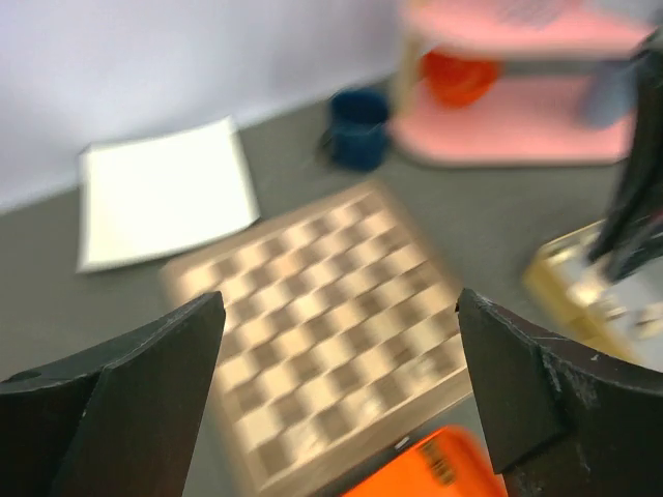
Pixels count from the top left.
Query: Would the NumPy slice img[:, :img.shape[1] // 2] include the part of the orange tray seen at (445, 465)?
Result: No
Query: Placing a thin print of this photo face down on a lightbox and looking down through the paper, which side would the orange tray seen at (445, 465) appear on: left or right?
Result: Left
